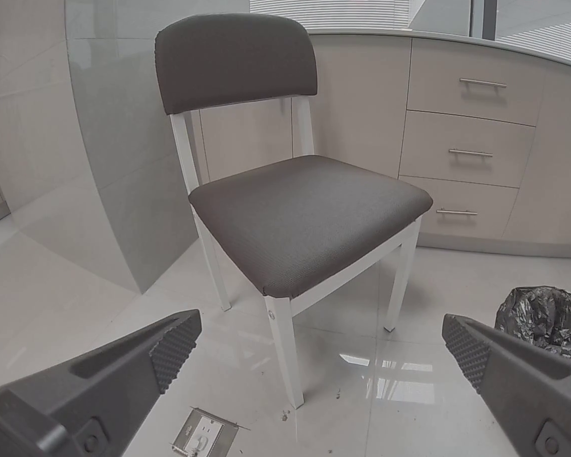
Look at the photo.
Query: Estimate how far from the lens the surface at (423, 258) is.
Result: ~94.2cm
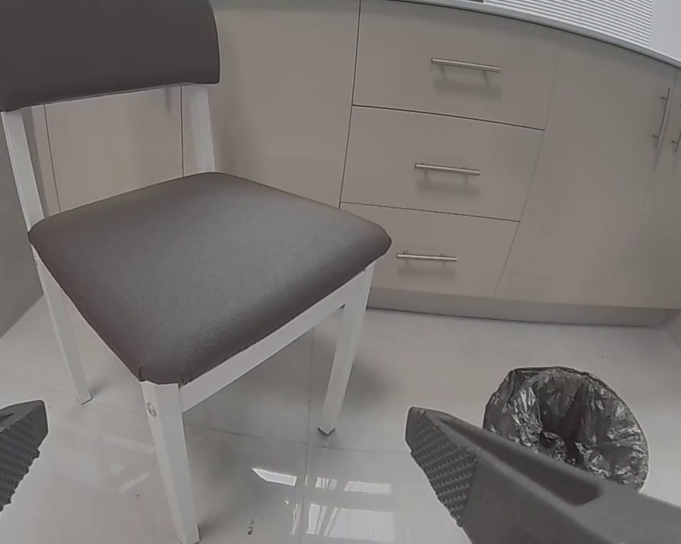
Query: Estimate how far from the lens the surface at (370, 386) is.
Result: ~89.0cm
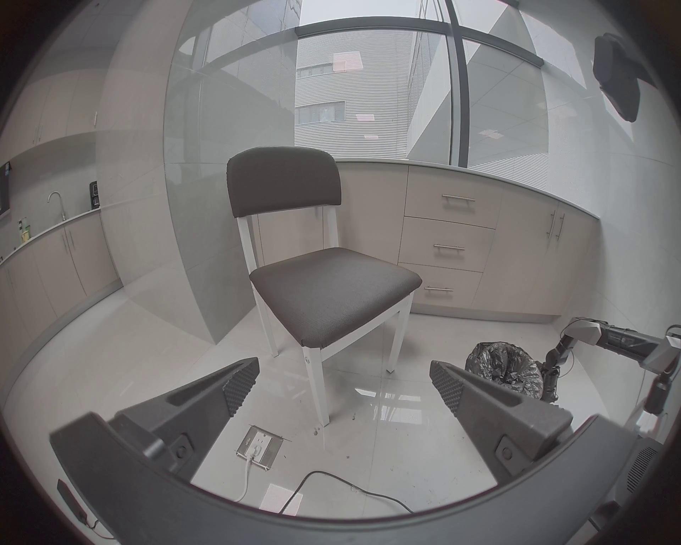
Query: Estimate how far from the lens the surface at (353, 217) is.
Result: ~82.8cm
